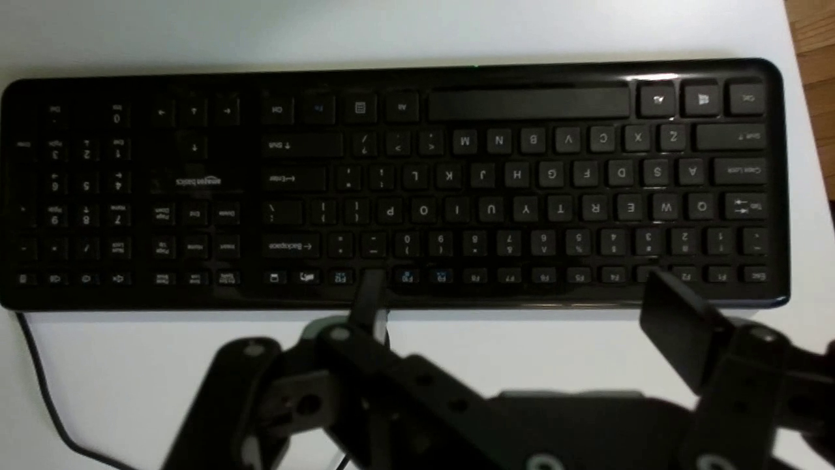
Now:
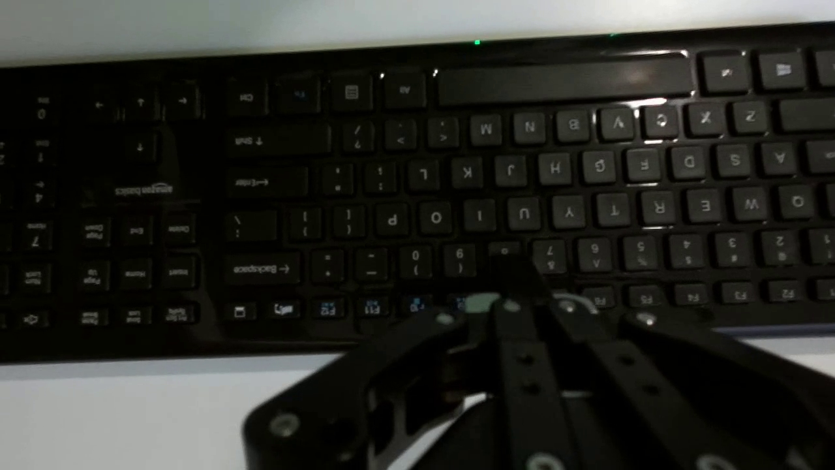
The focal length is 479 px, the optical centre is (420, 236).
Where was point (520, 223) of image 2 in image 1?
[488, 216]
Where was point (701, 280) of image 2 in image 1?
[622, 264]
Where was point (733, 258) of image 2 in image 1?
[648, 248]
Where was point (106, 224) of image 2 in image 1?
[171, 207]
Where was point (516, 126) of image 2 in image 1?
[488, 139]
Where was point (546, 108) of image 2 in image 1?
[513, 125]
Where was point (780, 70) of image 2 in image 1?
[701, 100]
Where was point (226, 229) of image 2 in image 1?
[262, 214]
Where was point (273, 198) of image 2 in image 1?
[299, 191]
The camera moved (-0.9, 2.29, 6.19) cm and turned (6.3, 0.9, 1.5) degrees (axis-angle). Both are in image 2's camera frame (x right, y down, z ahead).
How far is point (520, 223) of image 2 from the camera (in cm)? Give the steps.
Same point in image 1: (488, 216)
Lens distortion: small
With the camera's turn undone = (488, 216) rotated by (-6.3, -0.9, -1.5) degrees = (481, 267)
Shift in y = 267 - 223 = 44 px
Pixels from centre = 267 - 236 = 31 px
Depth = (focal length * move down - pixels from centre * move ahead) / shift = (479 * 2.29 - 31 * 6.19) / 44 = (1096.91 - 191.89) / 44 = 905.02 / 44 = 20.6 cm
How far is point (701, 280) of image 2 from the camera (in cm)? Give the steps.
Same point in image 1: (622, 264)
Lens distortion: small
With the camera's turn undone = (622, 264) rotated by (-6.3, -0.9, -1.5) degrees = (617, 312)
Shift in x = 617 - 701 = -84 px
Pixels from centre = 617 - 420 = 197 px
Depth = (focal length * move right - pixels from centre * move ahead) / shift = (479 * (-0.9) - 197 * 6.19) / (-84) = (-431.1 - 1219.43) / (-84) = -1650.53 / (-84) = 19.6 cm
